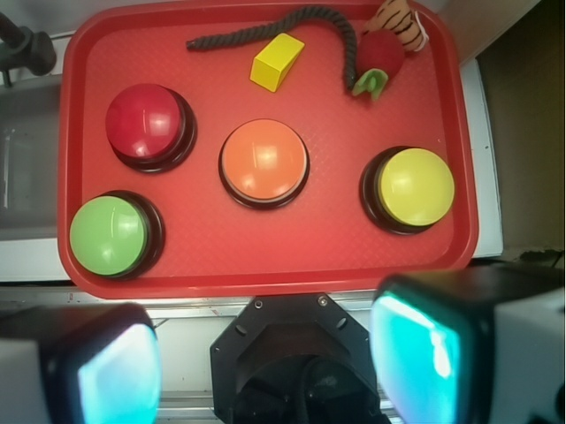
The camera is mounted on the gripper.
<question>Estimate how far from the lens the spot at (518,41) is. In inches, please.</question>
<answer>10.1 in.</answer>
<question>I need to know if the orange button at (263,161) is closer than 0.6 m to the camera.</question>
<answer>Yes.</answer>
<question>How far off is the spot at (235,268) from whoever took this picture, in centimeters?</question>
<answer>28.6 cm.</answer>
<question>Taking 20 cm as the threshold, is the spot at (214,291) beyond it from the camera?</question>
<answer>Yes.</answer>
